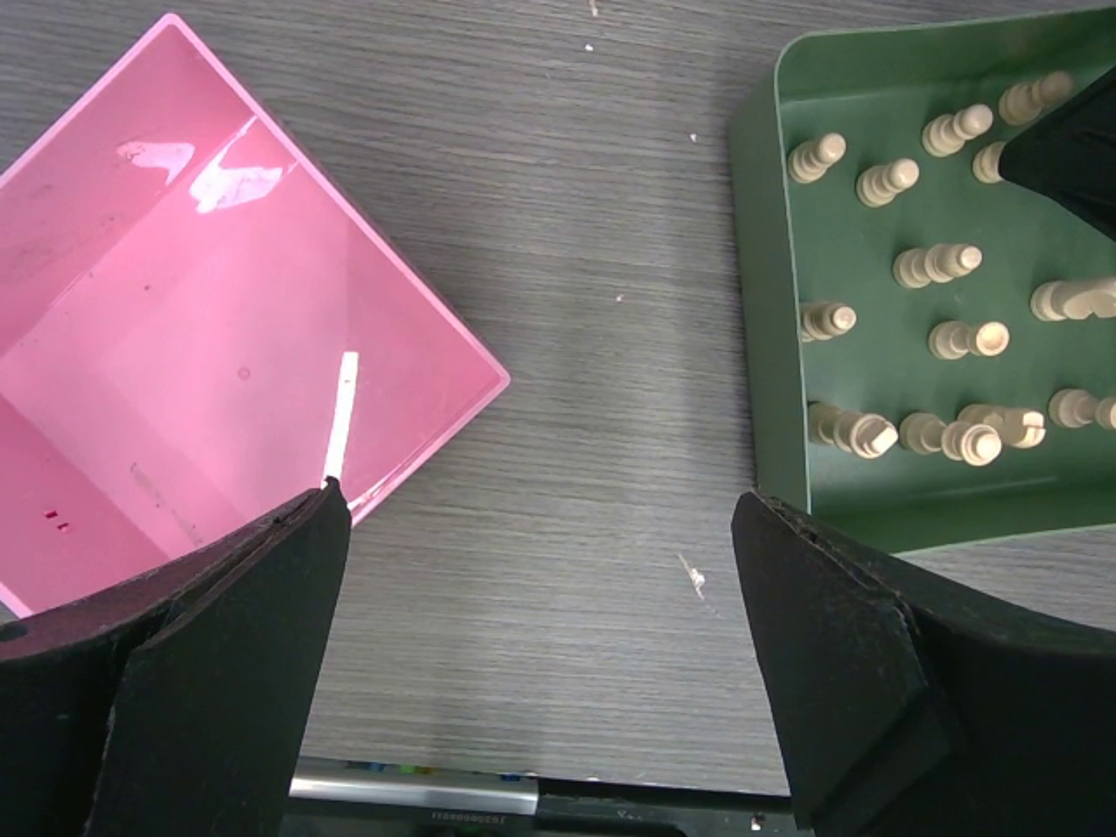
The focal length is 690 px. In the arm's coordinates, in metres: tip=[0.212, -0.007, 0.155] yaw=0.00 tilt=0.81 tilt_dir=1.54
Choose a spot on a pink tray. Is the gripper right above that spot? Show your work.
Pink tray: pixel (218, 340)
Where the gripper would land: (532, 444)
Offset right in the image ≈ -0.129 m
Offset up in the image ≈ 0.043 m
Image right, in the arm's axes = (cos(yaw), sin(yaw)) = (cos(0.00), sin(0.00)) = (1.000, 0.000)
Image up, in the arm's axes = (-sin(yaw), cos(yaw)) = (0.000, 1.000)
Move = offset right * image right + offset up * image up = -0.129 * (1.000, 0.000) + 0.043 * (0.000, 1.000) = (-0.129, 0.043) m
Target = tip + move = (0.212, -0.007) + (-0.129, 0.043) = (0.083, 0.036) m
Length of the move = sqrt((-0.129)^2 + 0.043^2) = 0.136 m
Lined up (within 0.02 m)? 0.136 >= 0.02, so no
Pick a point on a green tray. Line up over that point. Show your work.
Green tray: pixel (811, 243)
Where the gripper would land: (532, 444)
Offset right in the image ≈ 0.117 m
Offset up in the image ≈ 0.085 m
Image right, in the arm's axes = (cos(yaw), sin(yaw)) = (cos(0.00), sin(0.00)) = (1.000, 0.000)
Image up, in the arm's axes = (-sin(yaw), cos(yaw)) = (0.000, 1.000)
Move = offset right * image right + offset up * image up = 0.117 * (1.000, 0.000) + 0.085 * (0.000, 1.000) = (0.117, 0.085) m
Target = tip + move = (0.212, -0.007) + (0.117, 0.085) = (0.329, 0.078) m
Length of the move = sqrt(0.117^2 + 0.085^2) = 0.145 m
Lined up before moving (within 0.02 m)? 0.145 >= 0.02, so no
